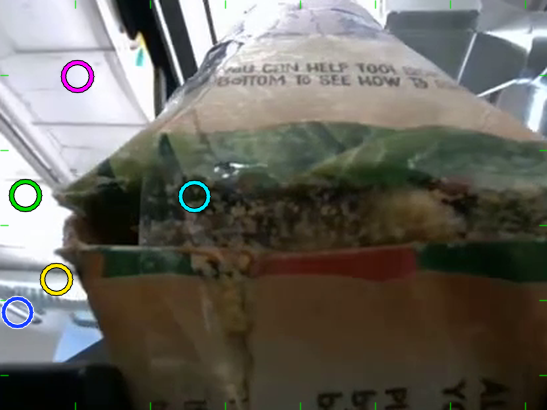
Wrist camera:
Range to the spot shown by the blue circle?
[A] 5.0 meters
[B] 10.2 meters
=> A
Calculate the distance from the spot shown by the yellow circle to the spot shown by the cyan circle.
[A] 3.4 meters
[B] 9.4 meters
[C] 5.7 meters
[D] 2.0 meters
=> C
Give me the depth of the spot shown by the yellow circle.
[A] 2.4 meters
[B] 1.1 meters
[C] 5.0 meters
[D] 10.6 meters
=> C
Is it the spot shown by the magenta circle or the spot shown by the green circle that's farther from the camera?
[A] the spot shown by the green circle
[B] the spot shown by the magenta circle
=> A
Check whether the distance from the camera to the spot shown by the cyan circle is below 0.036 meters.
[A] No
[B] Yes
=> A
